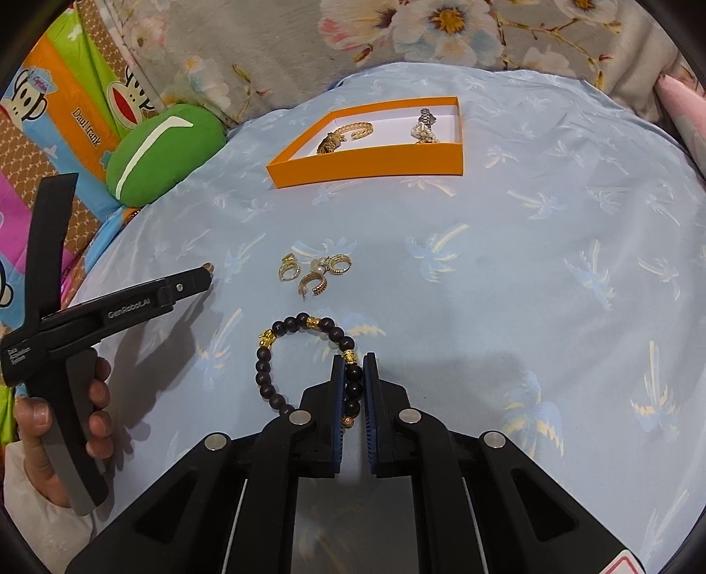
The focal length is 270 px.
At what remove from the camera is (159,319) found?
20.3 cm

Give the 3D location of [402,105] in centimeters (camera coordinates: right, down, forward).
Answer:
(7.3, -29.1, 33.9)

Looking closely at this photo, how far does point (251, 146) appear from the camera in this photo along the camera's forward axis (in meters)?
0.431

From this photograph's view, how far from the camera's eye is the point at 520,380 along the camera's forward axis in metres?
0.103

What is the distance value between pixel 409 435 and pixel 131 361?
0.806 feet

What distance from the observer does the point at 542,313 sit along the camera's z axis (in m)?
0.118

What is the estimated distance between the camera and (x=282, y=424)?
7.0 centimetres

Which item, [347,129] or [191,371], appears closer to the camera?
[191,371]

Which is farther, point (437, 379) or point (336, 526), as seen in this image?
point (437, 379)

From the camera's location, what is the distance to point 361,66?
1.427 ft

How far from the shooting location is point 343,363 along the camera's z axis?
0.111 meters

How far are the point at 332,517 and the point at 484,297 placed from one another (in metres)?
0.130

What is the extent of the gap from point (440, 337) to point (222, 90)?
753 millimetres

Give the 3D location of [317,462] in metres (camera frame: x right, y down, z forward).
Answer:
(-0.010, 0.043, 0.061)

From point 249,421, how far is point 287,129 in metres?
0.502

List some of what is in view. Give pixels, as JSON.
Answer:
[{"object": "dark bead bracelet", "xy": [283, 336]}]

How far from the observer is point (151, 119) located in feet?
1.604

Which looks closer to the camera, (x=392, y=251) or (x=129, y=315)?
(x=129, y=315)
